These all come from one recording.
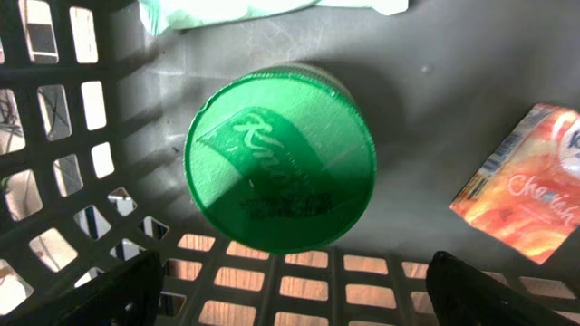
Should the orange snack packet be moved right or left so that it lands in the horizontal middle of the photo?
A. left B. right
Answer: A.
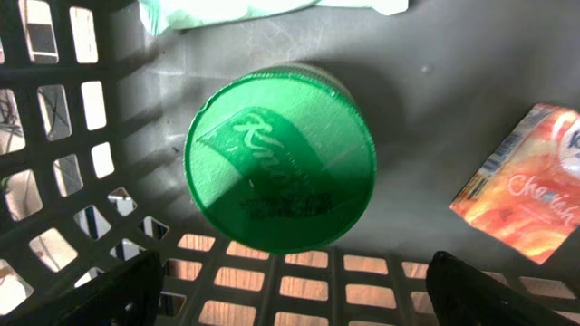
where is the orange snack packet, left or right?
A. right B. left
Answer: A.
